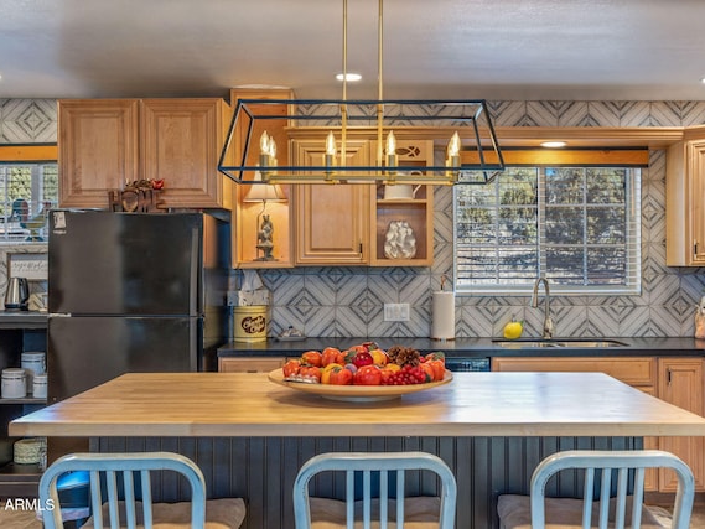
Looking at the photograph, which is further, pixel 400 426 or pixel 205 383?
pixel 205 383

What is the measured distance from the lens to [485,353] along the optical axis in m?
3.75

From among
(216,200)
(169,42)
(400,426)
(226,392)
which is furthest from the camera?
(216,200)

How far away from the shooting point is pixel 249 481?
7.30ft

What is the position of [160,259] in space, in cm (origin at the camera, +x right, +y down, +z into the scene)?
(-108, -3, 365)

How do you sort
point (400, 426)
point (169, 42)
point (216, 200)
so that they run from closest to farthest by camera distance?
point (400, 426)
point (169, 42)
point (216, 200)

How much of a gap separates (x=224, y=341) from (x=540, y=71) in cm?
255

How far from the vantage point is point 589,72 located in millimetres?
3828

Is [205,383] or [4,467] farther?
[4,467]

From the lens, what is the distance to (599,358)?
3784mm

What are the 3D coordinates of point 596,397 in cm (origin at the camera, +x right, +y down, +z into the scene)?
(86, 47, 227)

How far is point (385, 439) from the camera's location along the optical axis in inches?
87.0

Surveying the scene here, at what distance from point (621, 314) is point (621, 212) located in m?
0.72

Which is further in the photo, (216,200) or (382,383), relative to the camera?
(216,200)

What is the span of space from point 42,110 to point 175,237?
5.72 feet

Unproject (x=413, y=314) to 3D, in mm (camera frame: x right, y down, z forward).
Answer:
(415, 338, 4416)

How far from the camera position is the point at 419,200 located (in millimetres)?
4150

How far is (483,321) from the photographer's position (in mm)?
4425

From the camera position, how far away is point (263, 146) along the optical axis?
2243 mm

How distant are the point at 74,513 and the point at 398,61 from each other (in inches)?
115

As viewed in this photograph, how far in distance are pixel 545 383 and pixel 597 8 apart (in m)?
1.66

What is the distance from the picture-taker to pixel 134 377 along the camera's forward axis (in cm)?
279

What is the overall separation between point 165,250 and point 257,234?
76cm
